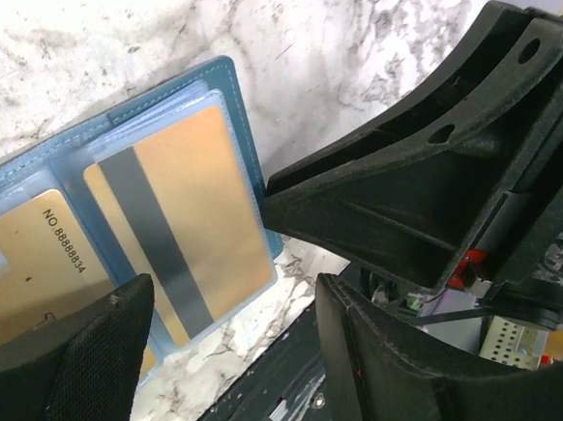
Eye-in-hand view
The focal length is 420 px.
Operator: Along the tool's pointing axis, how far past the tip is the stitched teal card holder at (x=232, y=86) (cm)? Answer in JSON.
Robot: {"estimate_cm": 7}
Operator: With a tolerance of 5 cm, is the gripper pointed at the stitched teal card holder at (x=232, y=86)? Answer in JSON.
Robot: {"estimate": true}
